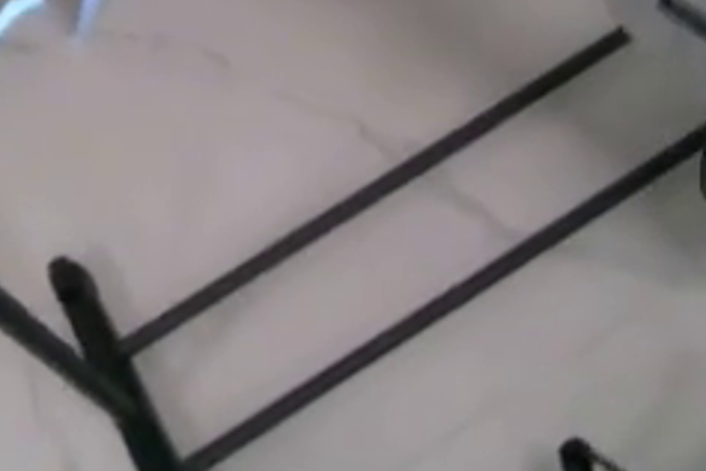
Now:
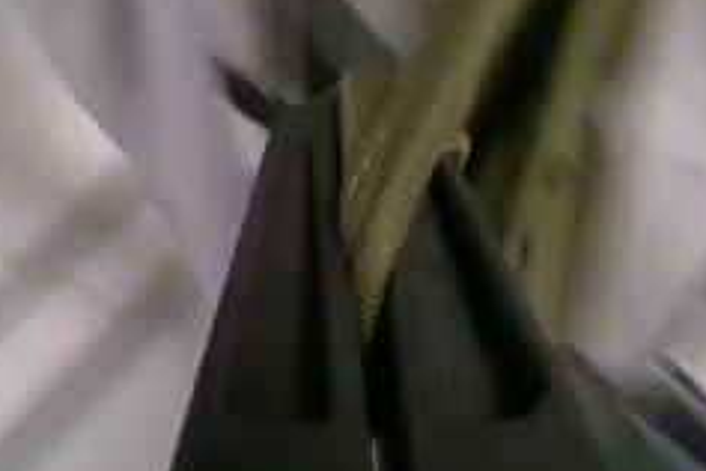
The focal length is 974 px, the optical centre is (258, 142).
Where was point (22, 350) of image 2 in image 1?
[378, 249]
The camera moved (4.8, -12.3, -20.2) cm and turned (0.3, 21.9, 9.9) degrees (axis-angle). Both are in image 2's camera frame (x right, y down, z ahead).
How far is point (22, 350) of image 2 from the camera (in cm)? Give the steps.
Same point in image 1: (378, 249)
Lens distortion: small
With the camera's turn undone = (378, 249) rotated by (-0.3, -21.9, -9.9) degrees = (19, 267)
Shift in y = 267 - 350 = -83 px
Pixels from centre = 267 - 142 = 125 px
Depth = (focal length * move down - pixels from centre * move ahead) / shift = (974 * (-12.3) - 125 * (-20.2)) / (-83) = (-11980.2 - (-2525)) / (-83) = -9455.2 / (-83) = 113.9 cm
